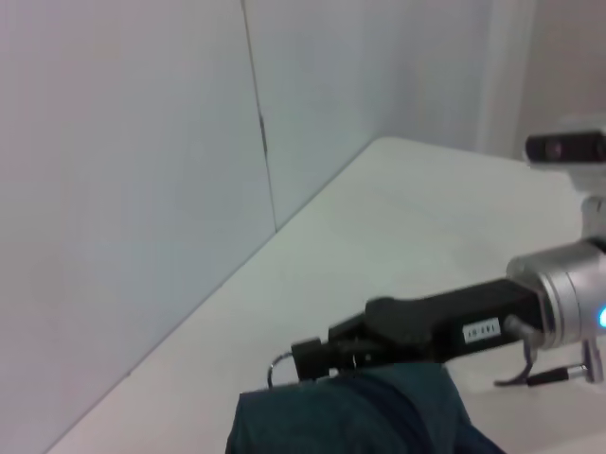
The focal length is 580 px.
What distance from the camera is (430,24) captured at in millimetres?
829

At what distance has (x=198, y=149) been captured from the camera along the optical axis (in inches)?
19.68

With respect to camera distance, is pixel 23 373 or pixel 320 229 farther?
pixel 320 229

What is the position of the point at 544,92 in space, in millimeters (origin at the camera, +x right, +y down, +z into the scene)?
(540, -300, 1269)

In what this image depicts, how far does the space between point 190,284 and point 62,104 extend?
229 millimetres

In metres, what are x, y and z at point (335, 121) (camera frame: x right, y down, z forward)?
(0.046, -0.130, 0.693)

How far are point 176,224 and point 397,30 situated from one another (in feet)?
1.385

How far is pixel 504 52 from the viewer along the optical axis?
116.5cm

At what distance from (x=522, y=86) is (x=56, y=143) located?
1157 mm

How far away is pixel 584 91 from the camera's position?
4.013 feet

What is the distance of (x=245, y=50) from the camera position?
51.1cm

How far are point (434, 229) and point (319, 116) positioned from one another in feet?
0.595

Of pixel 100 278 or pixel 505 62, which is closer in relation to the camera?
pixel 100 278

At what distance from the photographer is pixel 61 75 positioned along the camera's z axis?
369 mm

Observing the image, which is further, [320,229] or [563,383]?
[320,229]

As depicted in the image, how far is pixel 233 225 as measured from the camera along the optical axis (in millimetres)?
583

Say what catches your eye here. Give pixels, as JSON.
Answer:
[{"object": "ring-pull", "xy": [280, 364]}]

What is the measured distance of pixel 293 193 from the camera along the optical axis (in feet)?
2.181
